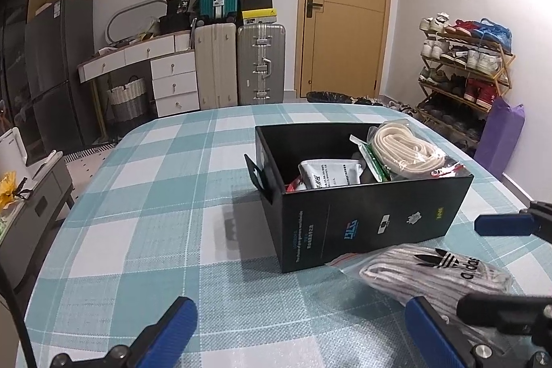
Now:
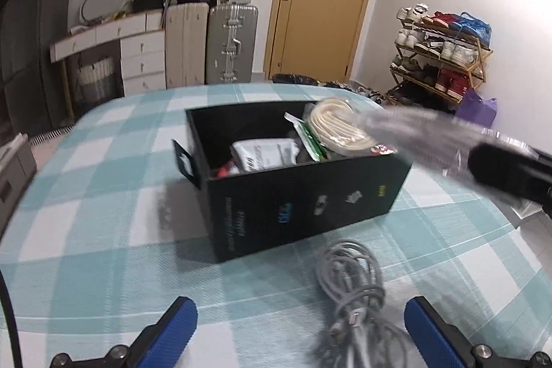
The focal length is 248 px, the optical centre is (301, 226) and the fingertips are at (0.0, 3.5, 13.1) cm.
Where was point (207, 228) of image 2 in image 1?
[275, 243]
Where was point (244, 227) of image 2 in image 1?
[312, 241]
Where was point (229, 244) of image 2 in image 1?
[297, 257]
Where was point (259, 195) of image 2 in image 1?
[328, 211]
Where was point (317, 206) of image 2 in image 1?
[381, 225]
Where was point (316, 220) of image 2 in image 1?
[379, 238]
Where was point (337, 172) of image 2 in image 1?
[400, 193]
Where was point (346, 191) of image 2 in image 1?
[407, 212]
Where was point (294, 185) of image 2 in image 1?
[361, 203]
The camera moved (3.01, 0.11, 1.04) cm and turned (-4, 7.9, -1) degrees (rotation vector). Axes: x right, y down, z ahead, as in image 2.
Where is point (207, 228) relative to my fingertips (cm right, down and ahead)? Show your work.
Match in image 1: (275, 243)
Lens distortion: too large to triangulate
Depth ≈ 17.3 cm
Right of the camera ≈ -6.9 cm
Down from the camera ≈ 0.2 cm
Offset = (right, down, depth) − fingertips = (-6.9, 0.2, 17.3) − (0.0, 3.5, 13.1) = (-6.9, -3.3, 4.2) cm
Between the fingers? no
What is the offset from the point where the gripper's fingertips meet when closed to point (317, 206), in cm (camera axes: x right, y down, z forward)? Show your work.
Match in image 1: (381, 225)
Lens distortion: too large to triangulate
Depth ≈ 18.1 cm
Right of the camera = (x − centre x) × depth / focal length = (317 − 301) × 18.1 / 248 = 1.2 cm
Down from the camera = (y − centre y) × depth / focal length = (206 − 226) × 18.1 / 248 = -1.5 cm
Offset = (right, down, depth) − fingertips = (1.2, -1.5, 18.1) − (0.0, 3.5, 13.1) = (1.2, -5.0, 5.0) cm
Between the fingers? no
